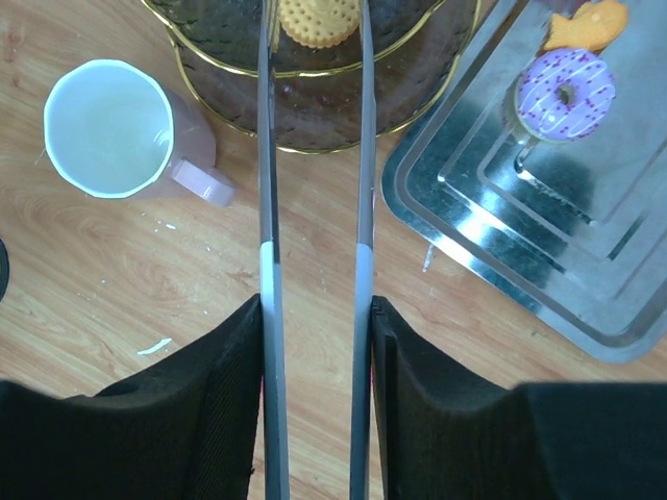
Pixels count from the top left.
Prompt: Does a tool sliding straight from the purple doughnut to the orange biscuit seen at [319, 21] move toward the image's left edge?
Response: Yes

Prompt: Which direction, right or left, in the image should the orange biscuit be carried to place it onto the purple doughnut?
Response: Right

